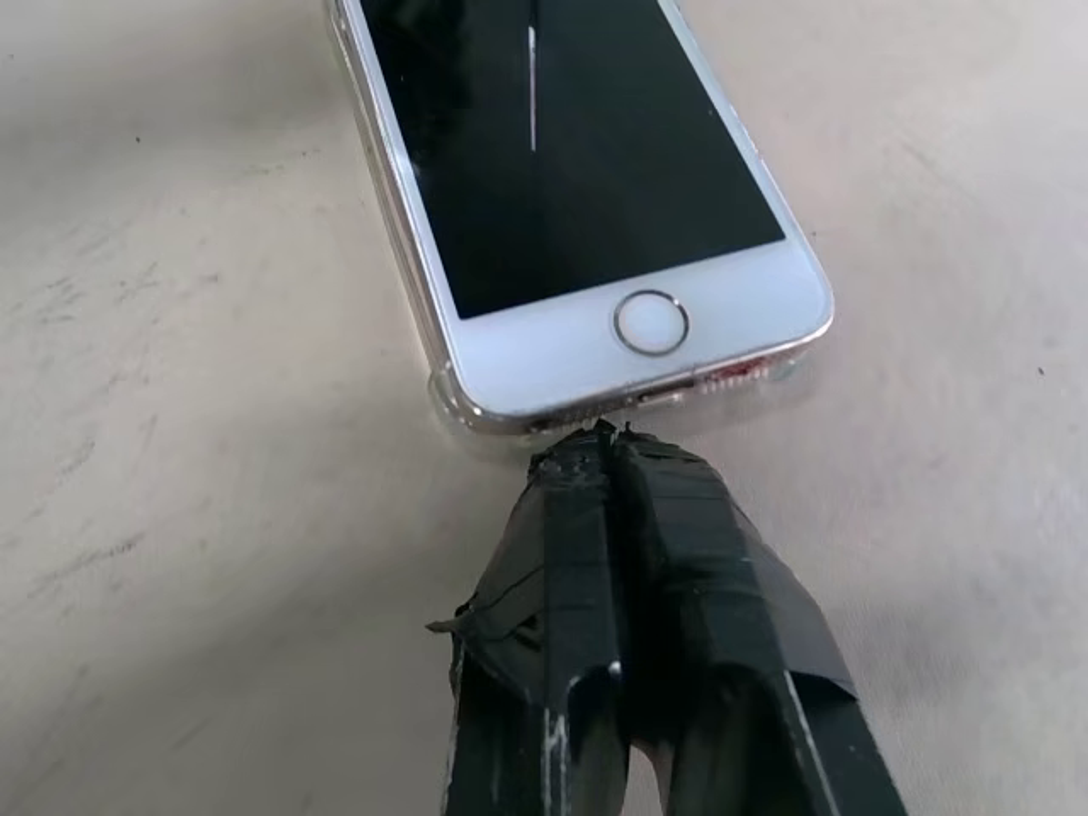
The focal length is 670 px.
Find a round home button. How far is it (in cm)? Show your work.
Location: (653, 322)
Endpoints: (614, 323), (687, 323)
Size in pixels = 687 - 614 = 73 px
Real size ≈ 1.1 cm
Distance from the camera = focal length · real size / size in pixels = 670 · 1.1 / 73 = 10.1 cm
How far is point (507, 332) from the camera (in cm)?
9.7
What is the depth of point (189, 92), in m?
0.125
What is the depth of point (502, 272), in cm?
10.1
